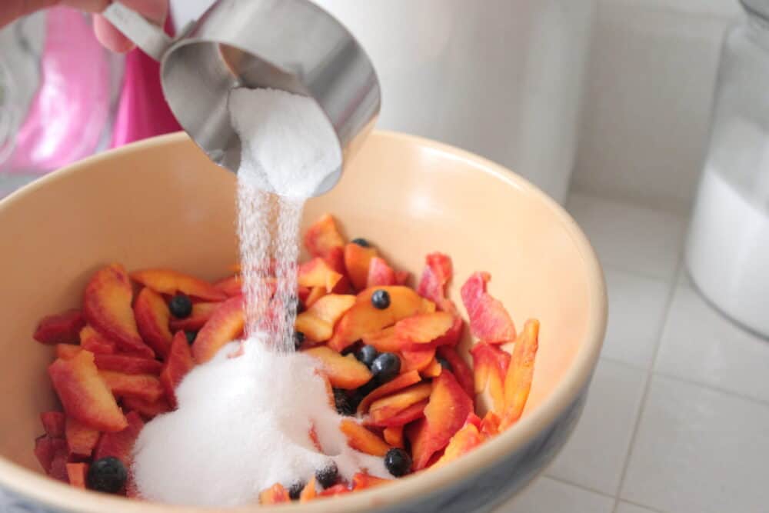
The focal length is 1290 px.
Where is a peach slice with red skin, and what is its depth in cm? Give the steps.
Pixel: (520, 374)
Edge pixels: (506, 428), (533, 319)
Size in the image = sqrt((533 - 506)^2 + (428 - 319)^2) = 112 px
Actual size: about 5.2 cm
Distance = focal length * actual size / size in the image = 1290 * 5.2 / 112 = 59.9 cm
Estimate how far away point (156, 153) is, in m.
0.676
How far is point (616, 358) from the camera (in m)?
0.754
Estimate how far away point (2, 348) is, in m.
0.598
